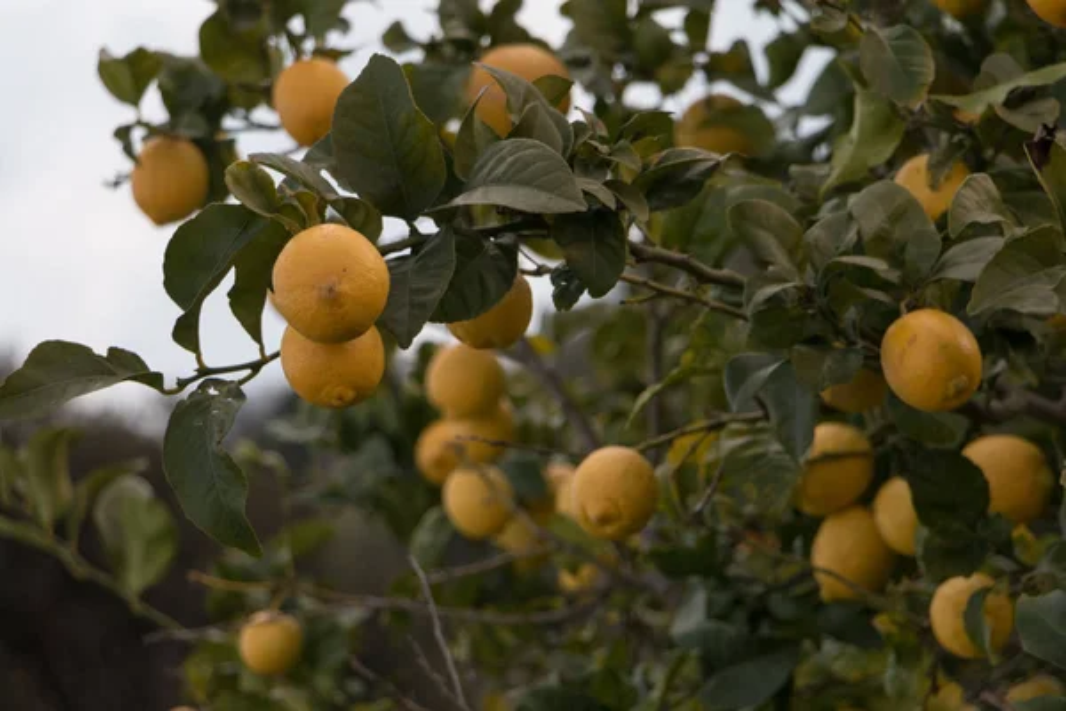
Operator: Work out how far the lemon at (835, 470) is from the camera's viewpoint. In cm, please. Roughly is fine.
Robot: It's roughly 134cm from the lens.
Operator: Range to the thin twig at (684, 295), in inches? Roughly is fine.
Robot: Around 47in.
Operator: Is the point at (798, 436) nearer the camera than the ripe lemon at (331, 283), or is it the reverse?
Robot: The nearer one is the ripe lemon at (331, 283).
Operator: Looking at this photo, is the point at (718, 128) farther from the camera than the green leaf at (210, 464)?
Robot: yep
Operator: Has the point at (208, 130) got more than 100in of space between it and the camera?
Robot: nope
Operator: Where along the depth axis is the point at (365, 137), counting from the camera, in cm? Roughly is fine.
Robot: It's about 100cm away.
